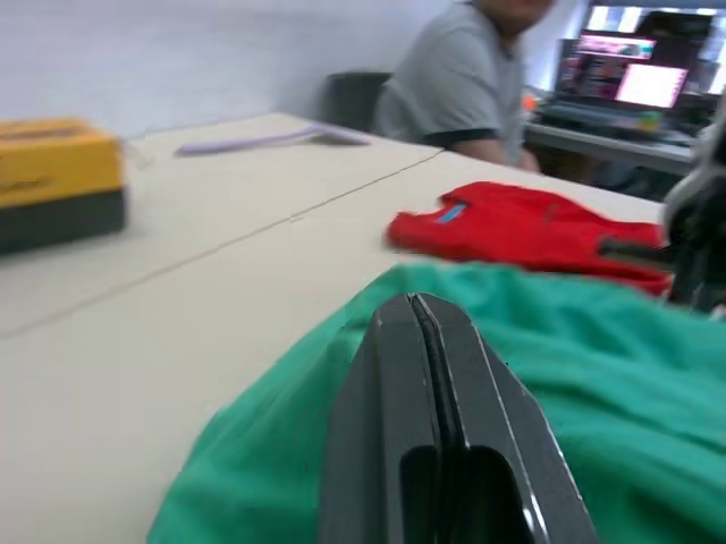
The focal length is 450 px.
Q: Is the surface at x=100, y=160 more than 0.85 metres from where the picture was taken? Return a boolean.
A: False
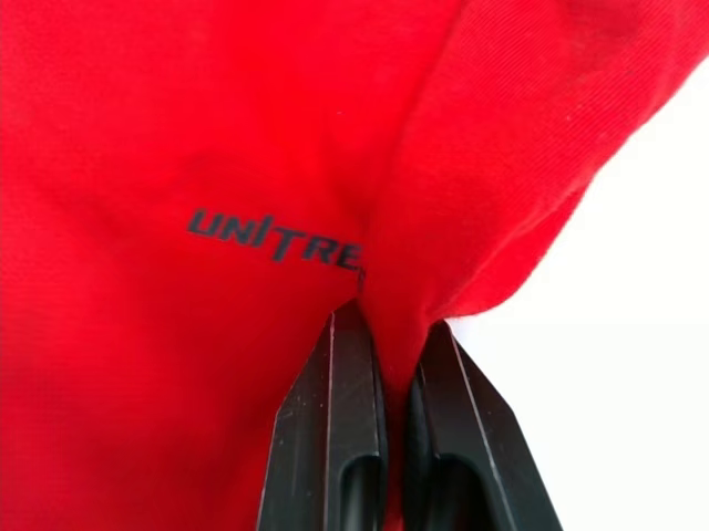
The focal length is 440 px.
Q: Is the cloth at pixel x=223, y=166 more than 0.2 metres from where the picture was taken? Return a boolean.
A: False
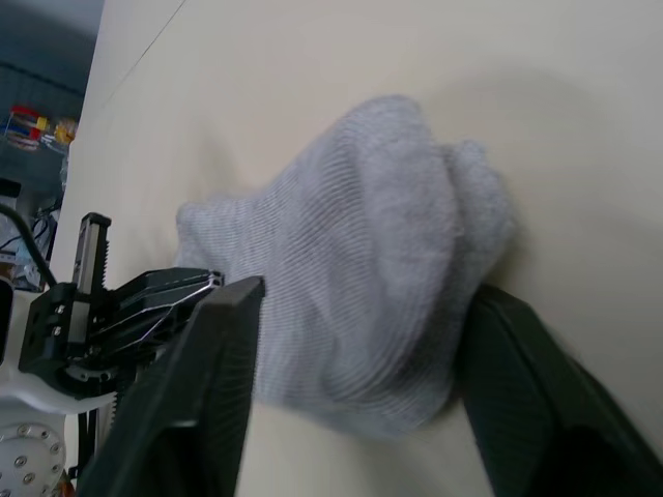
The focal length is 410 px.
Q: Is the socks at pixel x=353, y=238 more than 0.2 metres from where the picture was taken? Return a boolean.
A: False
